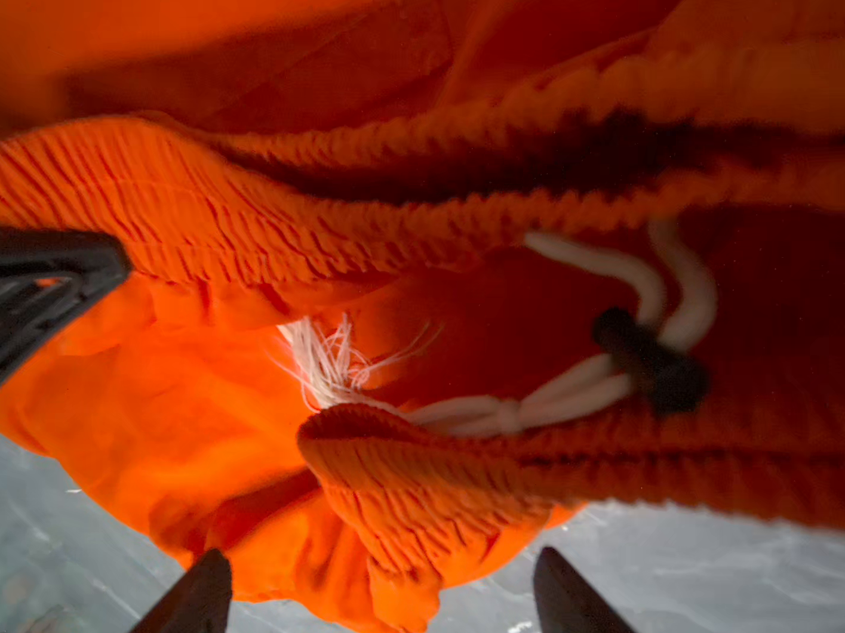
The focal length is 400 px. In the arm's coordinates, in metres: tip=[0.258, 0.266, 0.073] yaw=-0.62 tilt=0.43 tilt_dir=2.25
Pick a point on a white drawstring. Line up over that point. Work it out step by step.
White drawstring: pixel (578, 387)
Where the gripper would land: (395, 522)
Error right in the picture: about 0.038 m
Error up in the picture: about 0.042 m
Picture right, in the arm's axes = (cos(yaw), sin(yaw)) = (cos(-0.62), sin(-0.62)) = (0.814, -0.581)
Picture up, in the arm's axes = (-sin(yaw), cos(yaw)) = (0.581, 0.814)
Move = error right * picture right + error up * picture up = 0.038 * (0.814, -0.581) + 0.042 * (0.581, 0.814) = (0.055, 0.012) m
New position = tip + move = (0.258, 0.266) + (0.055, 0.012) = (0.313, 0.278) m
Distance to move = sqrt(0.055^2 + 0.012^2) = 0.056 m
Lined up before moving (within 0.02 m)? 0.056 >= 0.02, so no
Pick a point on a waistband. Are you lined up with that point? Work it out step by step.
Waistband: pixel (212, 221)
Where the gripper would land: (395, 522)
Error right in the picture: about -0.057 m
Error up in the picture: about 0.070 m
Picture right, in the arm's axes = (cos(yaw), sin(yaw)) = (cos(-0.62), sin(-0.62)) = (0.814, -0.581)
Picture up, in the arm's axes = (-sin(yaw), cos(yaw)) = (0.581, 0.814)
Move = error right * picture right + error up * picture up = -0.057 * (0.814, -0.581) + 0.070 * (0.581, 0.814) = (-0.006, 0.090) m
New position = tip + move = (0.258, 0.266) + (-0.006, 0.090) = (0.252, 0.356) m
Distance to move = sqrt((-0.006)^2 + 0.090^2) = 0.090 m
Lined up (within 0.02 m)? 0.090 >= 0.02, so no
